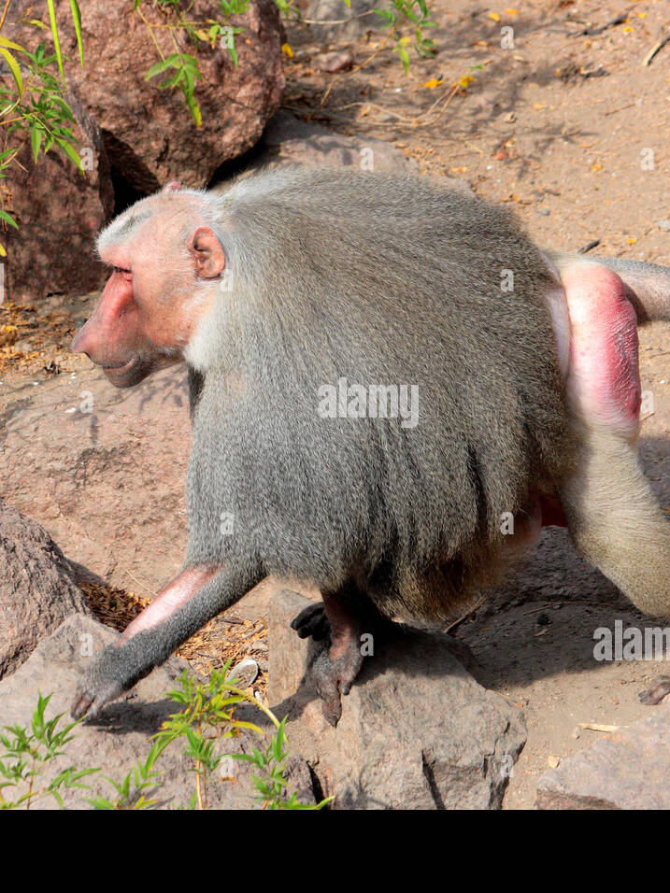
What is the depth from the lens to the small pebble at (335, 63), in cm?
918.8
